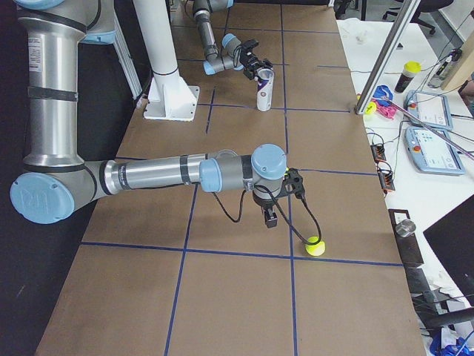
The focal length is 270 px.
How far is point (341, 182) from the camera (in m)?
1.198
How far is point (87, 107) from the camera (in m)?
1.154
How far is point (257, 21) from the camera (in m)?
2.003
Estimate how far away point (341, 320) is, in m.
0.888
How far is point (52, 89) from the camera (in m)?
0.548
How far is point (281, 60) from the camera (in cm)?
171.6
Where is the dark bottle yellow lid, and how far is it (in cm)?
(410, 67), 156.0 cm
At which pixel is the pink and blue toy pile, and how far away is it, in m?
(385, 104), 1.605 m
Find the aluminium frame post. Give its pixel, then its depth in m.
(405, 20), 1.038 m
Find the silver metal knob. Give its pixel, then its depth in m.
(404, 228), 1.079 m
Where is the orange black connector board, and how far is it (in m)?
(385, 173), 1.299 m
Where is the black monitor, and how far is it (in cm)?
(449, 238), 89.7 cm
